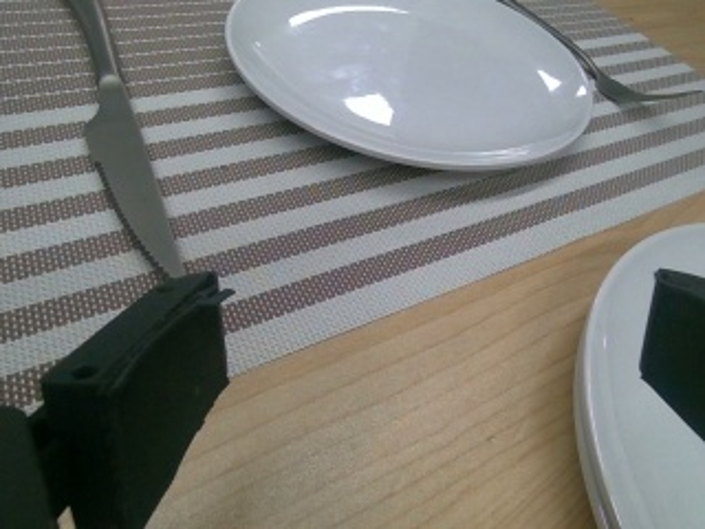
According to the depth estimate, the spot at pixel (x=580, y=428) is 0.134 metres from the camera.
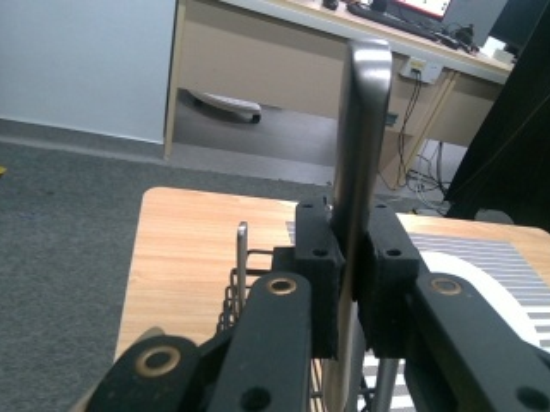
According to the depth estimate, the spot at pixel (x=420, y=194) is 2.014 metres from the camera.
